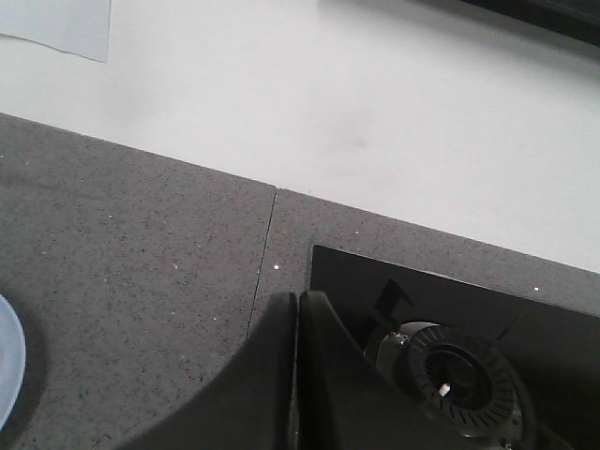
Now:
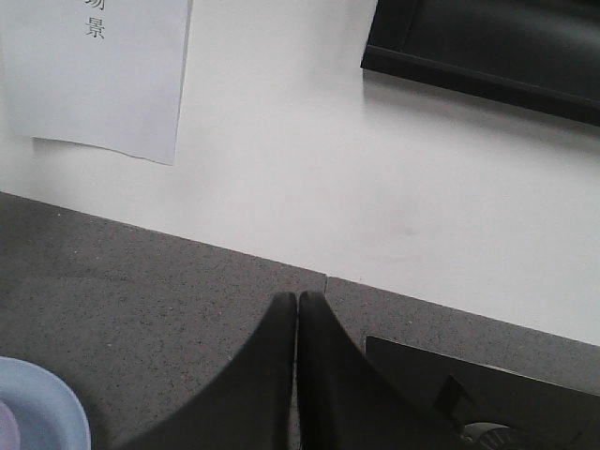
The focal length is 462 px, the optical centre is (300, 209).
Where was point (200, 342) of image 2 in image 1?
[143, 250]
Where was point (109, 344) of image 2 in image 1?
[43, 252]
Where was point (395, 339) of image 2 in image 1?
[341, 248]
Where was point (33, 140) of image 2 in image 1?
out of view
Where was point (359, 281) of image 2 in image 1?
[308, 193]
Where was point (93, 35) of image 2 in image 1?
out of view
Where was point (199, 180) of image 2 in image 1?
[137, 81]
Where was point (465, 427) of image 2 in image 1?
[402, 326]
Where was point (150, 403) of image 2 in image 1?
[90, 309]
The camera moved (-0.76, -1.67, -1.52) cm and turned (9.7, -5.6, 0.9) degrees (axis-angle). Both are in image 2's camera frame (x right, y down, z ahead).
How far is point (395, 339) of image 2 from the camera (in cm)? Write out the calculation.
Match in image 1: (341, 248)
Lens distortion: small
With the camera's turn undone = (341, 248) rotated by (-9.7, 5.6, -0.9) degrees = (390, 329)
Shift in y = 329 - 339 = -10 px
Pixels from centre = 329 - 209 = 120 px
Depth = (focal length · move down - pixels from centre · move ahead) / shift = (462 · (-1.67) - 120 · (-1.52)) / (-10) = (-771.54 - (-182.4)) / (-10) = -589.14 / (-10) = 58.9 cm
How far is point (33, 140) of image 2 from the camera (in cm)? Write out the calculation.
Match in image 1: out of view, so can't triangulate
Estimated depth ≈ 63.1 cm
